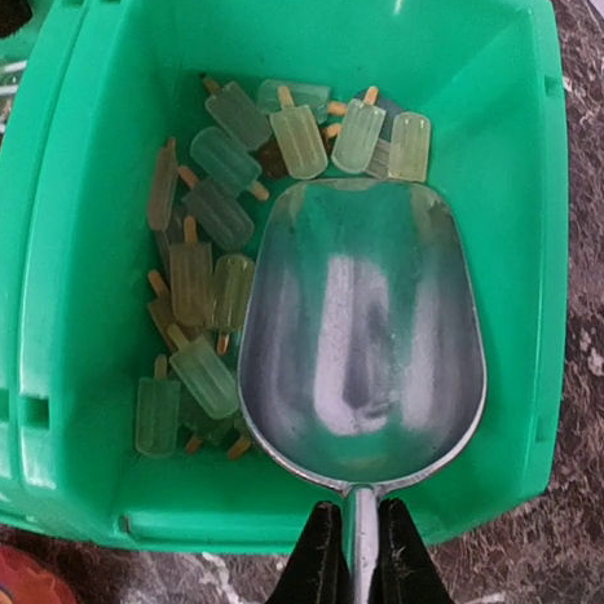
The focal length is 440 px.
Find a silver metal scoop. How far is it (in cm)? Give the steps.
Location: (364, 371)
Edge pixels: (241, 391), (485, 391)
Apparent size = 485 − 241 = 244 px
Actual size ≈ 5.7 cm
Distance = focal length × actual size / apparent size = 440 × 5.7 / 244 = 10.3 cm
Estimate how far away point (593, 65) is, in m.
0.23
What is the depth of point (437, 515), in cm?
12.3
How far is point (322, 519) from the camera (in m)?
0.08
